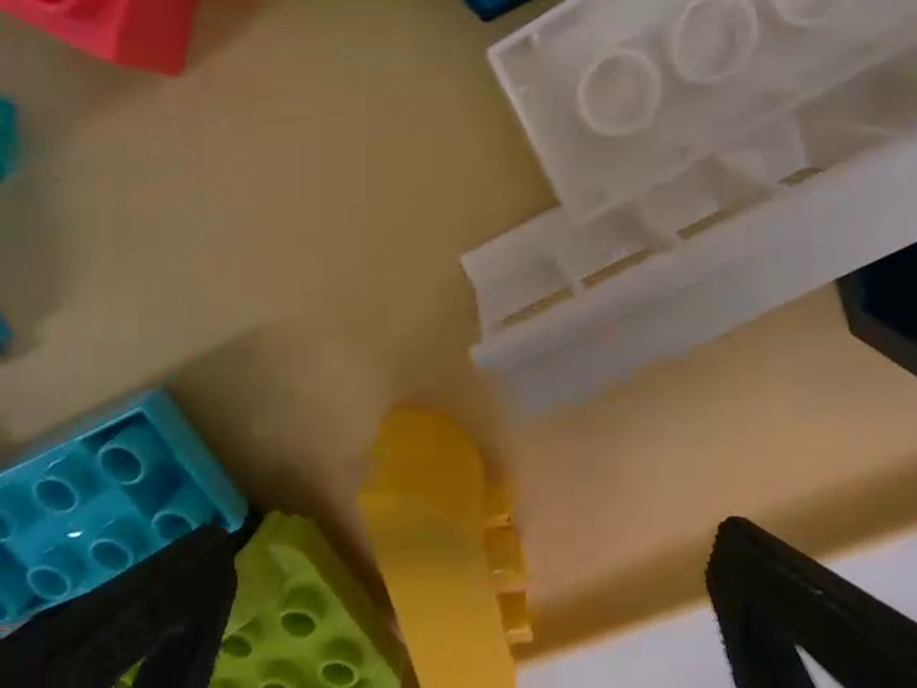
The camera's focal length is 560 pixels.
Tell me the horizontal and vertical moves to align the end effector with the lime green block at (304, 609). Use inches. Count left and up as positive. (1.4, -1.1)
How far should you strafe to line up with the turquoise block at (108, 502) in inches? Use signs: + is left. 3.0
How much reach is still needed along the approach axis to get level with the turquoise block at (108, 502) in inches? 0.7
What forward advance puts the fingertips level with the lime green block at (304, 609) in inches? 0.5
